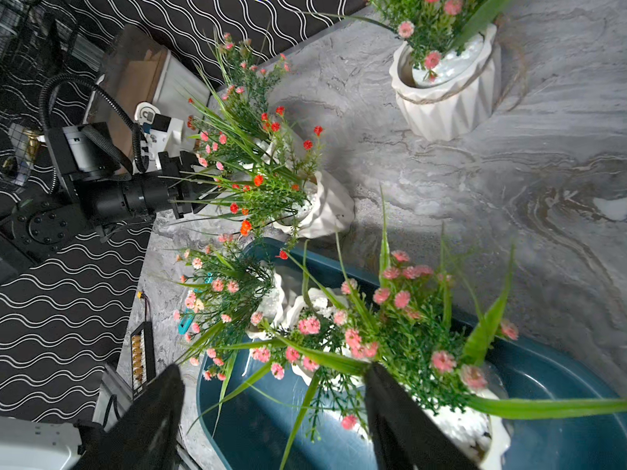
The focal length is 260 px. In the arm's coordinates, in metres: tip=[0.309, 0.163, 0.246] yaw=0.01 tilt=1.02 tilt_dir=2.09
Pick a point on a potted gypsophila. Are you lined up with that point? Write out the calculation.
Potted gypsophila: pixel (274, 187)
Spot straight below the gripper: (371, 366)
Gap right in the image ≈ -0.070 m
Gap up in the image ≈ 0.140 m
Image right, in the arm's axes = (cos(yaw), sin(yaw)) = (cos(0.01), sin(0.01)) = (1.000, 0.010)
Image up, in the arm's axes = (-sin(yaw), cos(yaw)) = (-0.010, 1.000)
Move = gap right × image right + gap up × image up = -0.070 × (1.000, 0.010) + 0.140 × (-0.010, 1.000) = (-0.071, 0.139) m
New position = tip + move = (0.309, 0.163) + (-0.071, 0.139) = (0.238, 0.302) m
Length of the move = √((-0.071)² + 0.139²) = 0.156 m
Lined up (within 0.02 m)? 0.156 ≥ 0.02, so no
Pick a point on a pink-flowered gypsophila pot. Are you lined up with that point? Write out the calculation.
Pink-flowered gypsophila pot: pixel (441, 120)
Spot straight below the gripper: (371, 366)
Gap right in the image ≈ 0.066 m
Gap up in the image ≈ 0.206 m
Image right, in the arm's axes = (cos(yaw), sin(yaw)) = (cos(0.01), sin(0.01)) = (1.000, 0.010)
Image up, in the arm's axes = (-sin(yaw), cos(yaw)) = (-0.010, 1.000)
Move = gap right × image right + gap up × image up = 0.066 × (1.000, 0.010) + 0.206 × (-0.010, 1.000) = (0.064, 0.207) m
New position = tip + move = (0.309, 0.163) + (0.064, 0.207) = (0.373, 0.370) m
Length of the move = √(0.064² + 0.207²) = 0.217 m
Lined up (within 0.02 m)? 0.217 ≥ 0.02, so no
